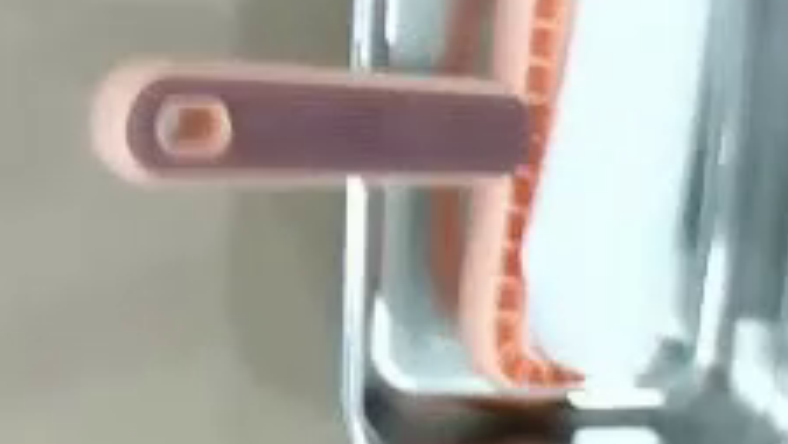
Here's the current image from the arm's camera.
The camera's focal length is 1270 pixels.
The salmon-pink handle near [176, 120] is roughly 2 cm across.
